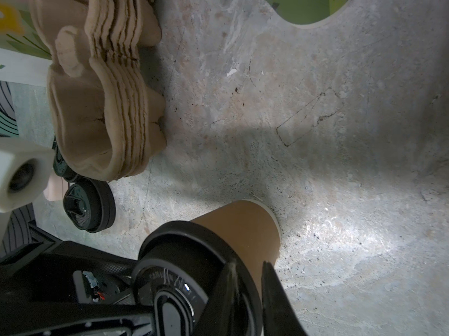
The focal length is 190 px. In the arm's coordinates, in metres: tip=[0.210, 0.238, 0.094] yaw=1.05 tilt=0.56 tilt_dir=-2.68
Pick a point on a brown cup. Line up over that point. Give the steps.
Brown cup: pixel (242, 222)
Where the gripper would land: (290, 208)
Offset right in the image ≈ -0.023 m
Offset up in the image ≈ 0.003 m
Image right, in the arm's axes = (cos(yaw), sin(yaw)) = (cos(1.05), sin(1.05)) = (0.498, 0.867)
Image up, in the arm's axes = (-sin(yaw), cos(yaw)) = (-0.867, 0.498)
Move = offset right · image right + offset up · image up = -0.023 · (0.498, 0.867) + 0.003 · (-0.867, 0.498) = (-0.014, -0.018) m
New position = tip + move = (0.210, 0.238) + (-0.014, -0.018) = (0.196, 0.220) m
Length of the move = √((-0.014)² + (-0.018)²) = 0.023 m
Lined up to begin with (within 0.02 m)? 0.023 ≥ 0.02, so no
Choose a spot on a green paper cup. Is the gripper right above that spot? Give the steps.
Green paper cup: pixel (307, 14)
Where the gripper would land: (290, 208)
Offset right in the image ≈ 0.012 m
Offset up in the image ≈ 0.137 m
Image right, in the arm's axes = (cos(yaw), sin(yaw)) = (cos(1.05), sin(1.05)) = (0.498, 0.867)
Image up, in the arm's axes = (-sin(yaw), cos(yaw)) = (-0.867, 0.498)
Move = offset right · image right + offset up · image up = 0.012 · (0.498, 0.867) + 0.137 · (-0.867, 0.498) = (-0.113, 0.079) m
New position = tip + move = (0.210, 0.238) + (-0.113, 0.079) = (0.097, 0.317) m
Length of the move = √((-0.113)² + 0.079²) = 0.138 m
Lined up (within 0.02 m)? 0.138 ≥ 0.02, so no
